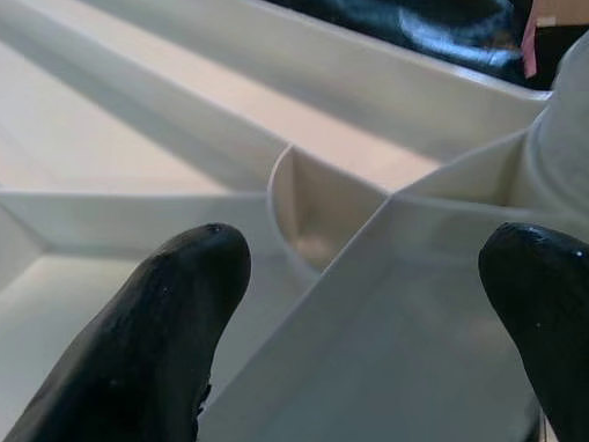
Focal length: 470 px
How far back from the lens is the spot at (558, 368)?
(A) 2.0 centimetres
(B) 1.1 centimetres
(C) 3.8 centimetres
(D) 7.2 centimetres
(D)
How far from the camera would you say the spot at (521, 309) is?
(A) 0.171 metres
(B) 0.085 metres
(B)
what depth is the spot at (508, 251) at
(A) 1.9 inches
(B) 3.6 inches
(B)
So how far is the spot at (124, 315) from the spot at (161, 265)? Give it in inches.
0.5 inches
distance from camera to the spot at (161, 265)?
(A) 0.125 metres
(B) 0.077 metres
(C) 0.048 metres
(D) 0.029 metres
(B)
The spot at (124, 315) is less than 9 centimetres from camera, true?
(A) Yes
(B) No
(A)
